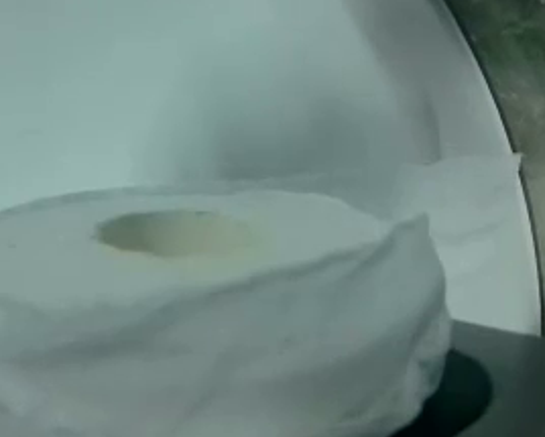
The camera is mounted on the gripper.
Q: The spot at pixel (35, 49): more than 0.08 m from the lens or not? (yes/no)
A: Yes.
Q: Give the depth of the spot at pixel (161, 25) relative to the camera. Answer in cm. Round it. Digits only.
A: 18
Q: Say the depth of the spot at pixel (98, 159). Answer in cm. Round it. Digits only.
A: 14
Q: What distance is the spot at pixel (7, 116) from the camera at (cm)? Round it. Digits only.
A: 12
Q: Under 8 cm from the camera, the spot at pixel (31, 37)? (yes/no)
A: No.
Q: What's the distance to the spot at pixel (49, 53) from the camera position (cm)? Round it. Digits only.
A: 13
